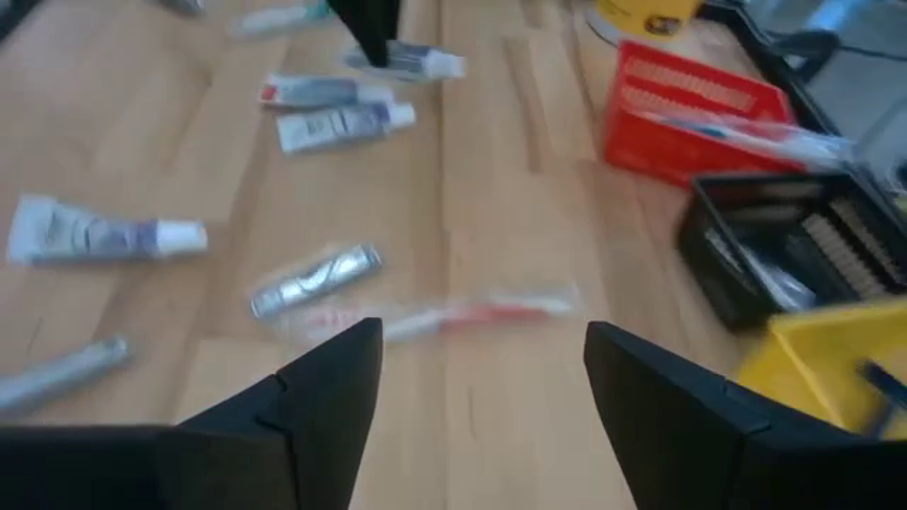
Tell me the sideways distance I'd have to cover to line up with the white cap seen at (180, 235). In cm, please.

Left by 16.1 centimeters.

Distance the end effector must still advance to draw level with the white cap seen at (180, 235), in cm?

About 14.8 centimeters.

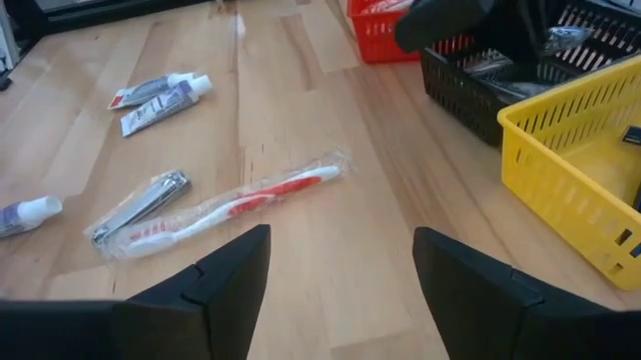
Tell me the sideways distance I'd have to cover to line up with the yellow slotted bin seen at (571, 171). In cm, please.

Right by 11.2 centimeters.

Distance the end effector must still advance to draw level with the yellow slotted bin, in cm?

About 5.3 centimeters.

